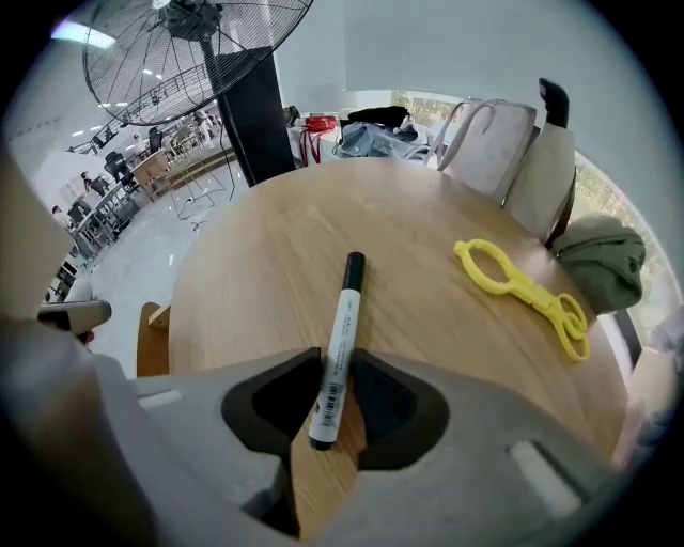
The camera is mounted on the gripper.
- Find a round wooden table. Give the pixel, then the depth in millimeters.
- (267, 247), 172 mm
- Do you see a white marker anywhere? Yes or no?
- yes
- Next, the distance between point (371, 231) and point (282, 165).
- about 1287 mm
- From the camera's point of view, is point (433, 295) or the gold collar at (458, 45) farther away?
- I can't answer that: there isn't a gold collar in the photo.
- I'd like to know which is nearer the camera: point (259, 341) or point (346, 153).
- point (259, 341)
